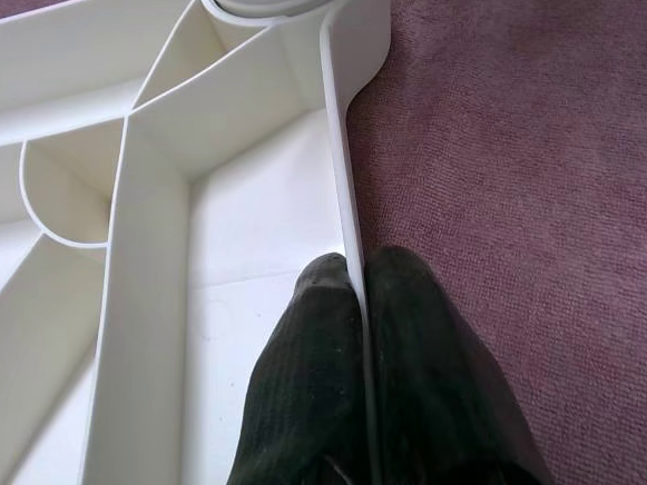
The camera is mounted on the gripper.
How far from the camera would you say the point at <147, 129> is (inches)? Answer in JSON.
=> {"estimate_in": 5.5}
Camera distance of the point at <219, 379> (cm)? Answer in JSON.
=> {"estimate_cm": 12.3}
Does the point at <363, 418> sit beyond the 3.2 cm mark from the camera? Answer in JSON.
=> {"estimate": true}
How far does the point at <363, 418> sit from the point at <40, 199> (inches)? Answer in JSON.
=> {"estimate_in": 5.1}
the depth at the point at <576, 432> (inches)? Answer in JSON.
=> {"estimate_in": 4.0}
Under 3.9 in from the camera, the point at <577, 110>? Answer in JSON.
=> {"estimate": false}
